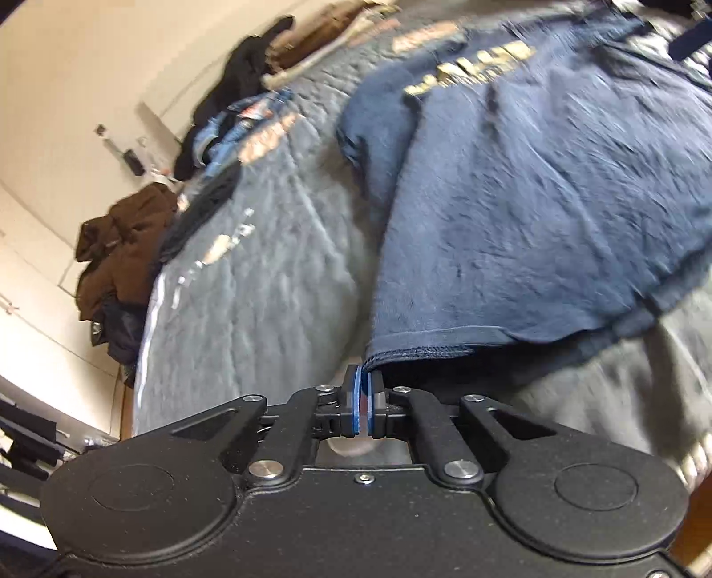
Question: Which lies at a shorter distance from the camera: the surface at (547, 331) or the surface at (321, 428)?
Answer: the surface at (321, 428)

Question: How far is the surface at (332, 157) from me, looking through this camera, in metres?
Answer: 0.466 m

Question: Could you tell me how far apart the surface at (197, 121) and the surface at (609, 372) really are, in metres?
Answer: 1.585 m

Question: Find the distance between the surface at (141, 59) and the camera. Give it in metres.
Answer: 1.160 m

Question: What's the distance to the surface at (609, 372) from the camera position, in metres?
Answer: 0.146 m

Question: Could you figure out which of the surface at (279, 130) and the surface at (197, 121) is farther away?
Answer: the surface at (197, 121)

